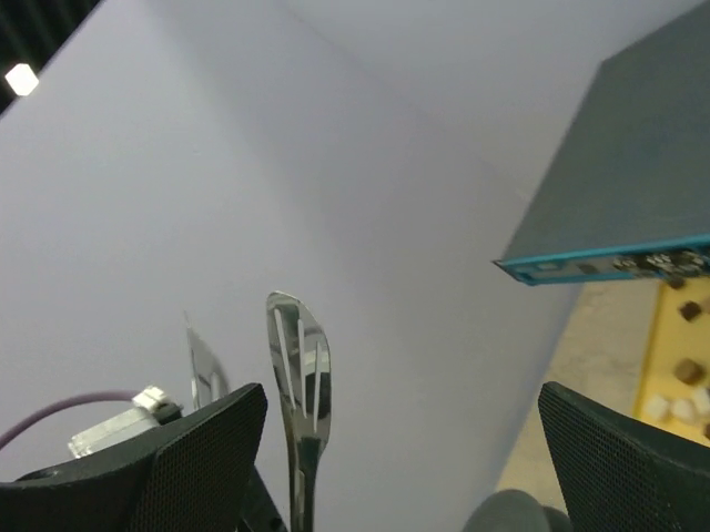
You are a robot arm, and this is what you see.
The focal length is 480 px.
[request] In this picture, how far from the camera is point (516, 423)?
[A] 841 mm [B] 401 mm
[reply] A
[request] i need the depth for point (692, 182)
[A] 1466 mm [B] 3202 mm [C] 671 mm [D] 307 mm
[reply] D
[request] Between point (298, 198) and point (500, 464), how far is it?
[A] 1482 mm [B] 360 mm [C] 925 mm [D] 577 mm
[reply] D
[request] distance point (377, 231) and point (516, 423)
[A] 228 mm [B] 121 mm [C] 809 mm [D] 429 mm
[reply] D
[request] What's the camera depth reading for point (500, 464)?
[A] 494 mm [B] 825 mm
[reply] B
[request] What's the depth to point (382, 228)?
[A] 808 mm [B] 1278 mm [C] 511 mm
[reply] A
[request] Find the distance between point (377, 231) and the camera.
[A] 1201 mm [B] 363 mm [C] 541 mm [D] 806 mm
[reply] D
